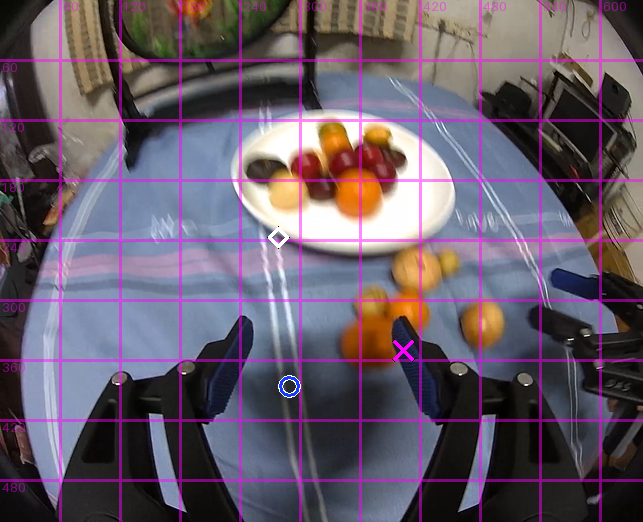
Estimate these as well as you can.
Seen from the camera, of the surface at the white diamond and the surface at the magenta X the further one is the surface at the white diamond.
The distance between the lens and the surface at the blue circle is 170 mm.
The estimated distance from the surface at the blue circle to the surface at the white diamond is 136 mm.
